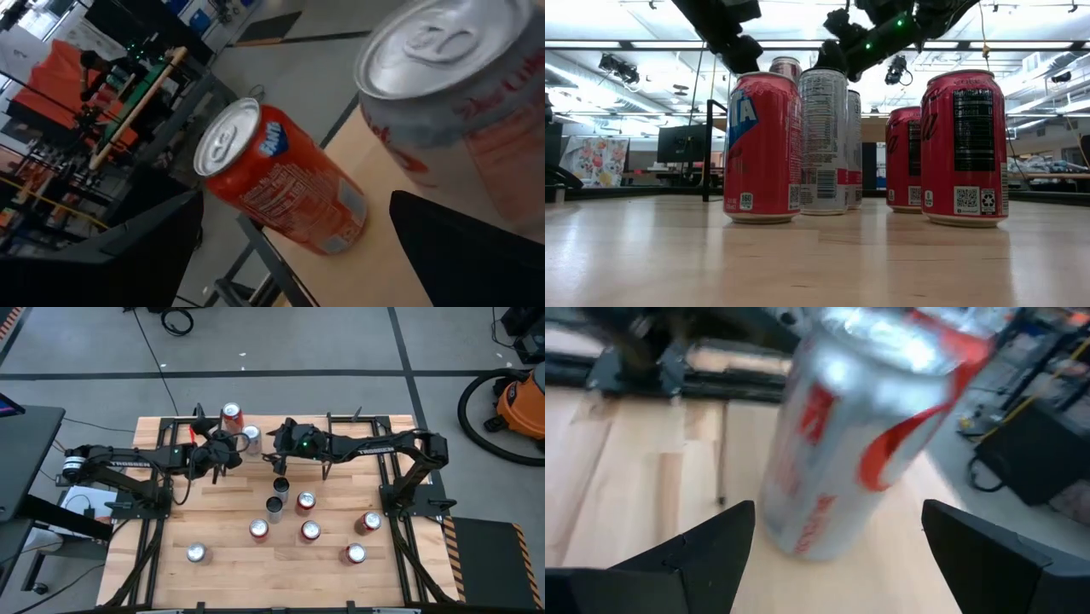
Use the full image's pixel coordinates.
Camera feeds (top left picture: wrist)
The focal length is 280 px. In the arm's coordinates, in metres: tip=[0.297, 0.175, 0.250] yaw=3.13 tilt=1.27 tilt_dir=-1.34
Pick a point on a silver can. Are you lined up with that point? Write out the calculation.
Silver can: pixel (460, 111)
Where the gripper would land, going straight down: (400, 291)
Gap right in the image ~ 0.065 m
Gap up in the image ~ 0.010 m
Image right, in the arm's axes = (cos(yaw), sin(yaw)) = (cos(3.13), sin(3.13)) = (-1.000, 0.012)
Image up, in the arm's axes = (-sin(yaw), cos(yaw)) = (-0.012, -1.000)
Move = gap right * image right + gap up * image up = 0.065 * (-1.000, 0.012) + 0.010 * (-0.012, -1.000) = (-0.065, -0.009) m
Goal = tip + move = (0.297, 0.175) + (-0.065, -0.009) = (0.232, 0.166) m
Length of the move = sqrt((-0.065)**2 + (-0.009)**2) = 0.066 m
Lined up (within 0.02 m)? 0.066 >= 0.02, so no
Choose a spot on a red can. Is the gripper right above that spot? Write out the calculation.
Red can: pixel (281, 188)
Where the gripper would land, going straight down: (400, 291)
Gap right in the image ~ -0.020 m
Gap up in the image ~ 0.031 m
Image right, in the arm's axes = (cos(yaw), sin(yaw)) = (cos(3.13), sin(3.13)) = (-1.000, 0.012)
Image up, in the arm's axes = (-sin(yaw), cos(yaw)) = (-0.012, -1.000)
Move = gap right * image right + gap up * image up = -0.020 * (-1.000, 0.012) + 0.031 * (-0.012, -1.000) = (0.020, -0.031) m
Goal = tip + move = (0.297, 0.175) + (0.020, -0.031) = (0.317, 0.144) m
Length of the move = sqrt(0.020**2 + (-0.031)**2) = 0.037 m
Lined up (within 0.02 m)? 0.037 >= 0.02, so no
